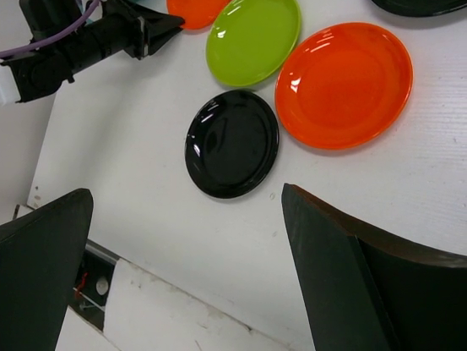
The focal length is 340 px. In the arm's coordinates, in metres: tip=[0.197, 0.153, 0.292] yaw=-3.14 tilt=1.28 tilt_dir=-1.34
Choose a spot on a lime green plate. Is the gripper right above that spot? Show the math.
Lime green plate: pixel (256, 31)
Going straight down, the gripper lands at: (352, 232)
Error right in the picture ≈ -0.084 m
Error up in the picture ≈ 0.284 m
Picture right, in the arm's axes = (cos(yaw), sin(yaw)) = (cos(-3.14), sin(-3.14)) = (-1.000, -0.002)
Picture up, in the arm's axes = (-sin(yaw), cos(yaw)) = (0.002, -1.000)
Move = error right × picture right + error up × picture up = -0.084 × (-1.000, -0.002) + 0.284 × (0.002, -1.000) = (0.085, -0.284) m
New position = tip + move = (0.197, 0.153) + (0.085, -0.284) = (0.282, -0.131) m
Length of the move = √(0.085² + (-0.284)²) = 0.296 m
Lined up (within 0.02 m)? 0.296 ≥ 0.02, so no
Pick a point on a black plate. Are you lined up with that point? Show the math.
Black plate: pixel (233, 134)
Going straight down, the gripper lands at: (352, 232)
Error right in the picture ≈ -0.135 m
Error up in the picture ≈ 0.140 m
Picture right, in the arm's axes = (cos(yaw), sin(yaw)) = (cos(-3.14), sin(-3.14)) = (-1.000, -0.002)
Picture up, in the arm's axes = (-sin(yaw), cos(yaw)) = (0.002, -1.000)
Move = error right × picture right + error up × picture up = -0.135 × (-1.000, -0.002) + 0.140 × (0.002, -1.000) = (0.135, -0.140) m
New position = tip + move = (0.197, 0.153) + (0.135, -0.140) = (0.332, 0.013) m
Length of the move = √(0.135² + (-0.140)²) = 0.194 m
Lined up (within 0.02 m)? 0.194 ≥ 0.02, so no
